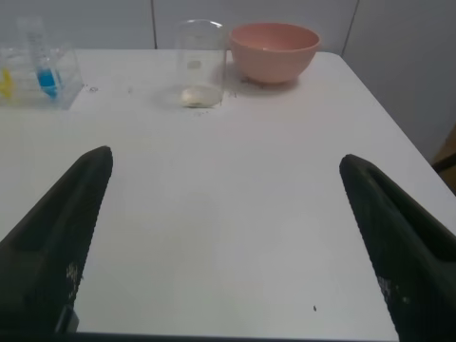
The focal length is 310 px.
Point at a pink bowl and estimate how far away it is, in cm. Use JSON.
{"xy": [288, 43], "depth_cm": 55.7}
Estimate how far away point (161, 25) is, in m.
0.627
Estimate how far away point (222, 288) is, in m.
0.253
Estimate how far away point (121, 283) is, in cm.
25.6
